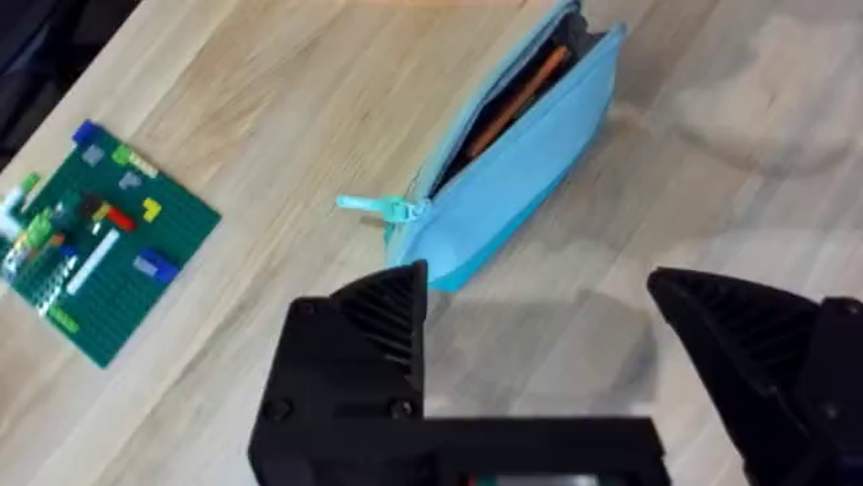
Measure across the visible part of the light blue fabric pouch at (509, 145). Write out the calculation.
Actual size ≈ 20.5 cm
Opposite edges: (387, 253), (618, 50)
Size in pixels = sqrt((618 - 387)^2 + (253 - 50)^2) = 308 px
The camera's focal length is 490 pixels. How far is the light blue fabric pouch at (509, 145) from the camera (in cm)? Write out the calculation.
Distance = focal length * actual size / size in pixels = 490 * 20.5 / 308 = 32.6 cm
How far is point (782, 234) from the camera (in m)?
0.370
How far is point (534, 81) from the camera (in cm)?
37.3
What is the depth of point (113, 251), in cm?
42.4
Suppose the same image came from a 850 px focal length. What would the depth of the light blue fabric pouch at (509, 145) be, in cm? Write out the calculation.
Distance = focal length * actual size / size in pixels = 850 * 20.5 / 308 = 56.6 cm
